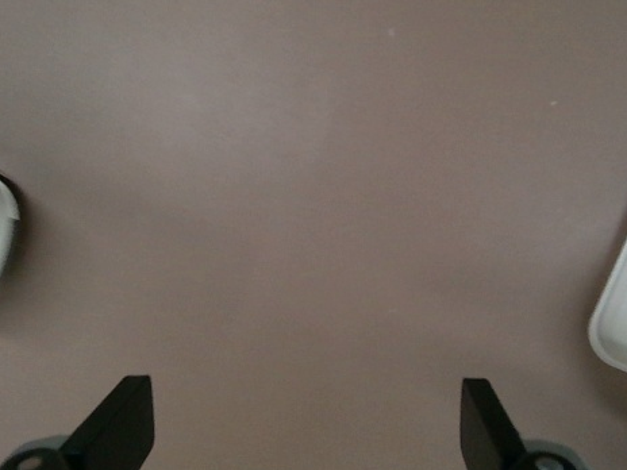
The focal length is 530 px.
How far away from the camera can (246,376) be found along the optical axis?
0.527 meters

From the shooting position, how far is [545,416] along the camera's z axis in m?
0.495

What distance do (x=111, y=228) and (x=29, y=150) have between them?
0.115 m

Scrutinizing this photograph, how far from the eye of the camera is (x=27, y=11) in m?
0.520

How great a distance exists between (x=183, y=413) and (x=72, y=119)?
0.314 meters

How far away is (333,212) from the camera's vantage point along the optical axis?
502 millimetres

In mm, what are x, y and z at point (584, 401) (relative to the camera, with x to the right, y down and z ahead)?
(258, 159, 490)

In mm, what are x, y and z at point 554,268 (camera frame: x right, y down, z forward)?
(227, 31, 482)

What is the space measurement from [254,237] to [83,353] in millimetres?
214

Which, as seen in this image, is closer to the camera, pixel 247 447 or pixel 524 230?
pixel 524 230

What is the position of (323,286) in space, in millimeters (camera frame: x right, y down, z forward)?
(10, 50, 510)

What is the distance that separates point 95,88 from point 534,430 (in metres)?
0.541

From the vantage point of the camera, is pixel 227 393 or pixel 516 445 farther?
pixel 227 393

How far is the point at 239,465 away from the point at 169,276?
0.202m

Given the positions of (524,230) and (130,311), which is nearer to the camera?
(524,230)

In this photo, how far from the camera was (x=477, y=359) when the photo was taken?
498 mm

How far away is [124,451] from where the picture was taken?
5.42 inches

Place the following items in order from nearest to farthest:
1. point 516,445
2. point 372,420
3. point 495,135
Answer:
point 516,445 < point 495,135 < point 372,420

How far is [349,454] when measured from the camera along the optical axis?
20.54 inches

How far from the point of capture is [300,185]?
1.651 ft

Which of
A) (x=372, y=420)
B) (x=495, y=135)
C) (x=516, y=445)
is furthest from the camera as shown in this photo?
(x=372, y=420)

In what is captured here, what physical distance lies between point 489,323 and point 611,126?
216mm

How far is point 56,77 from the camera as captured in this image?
522 mm
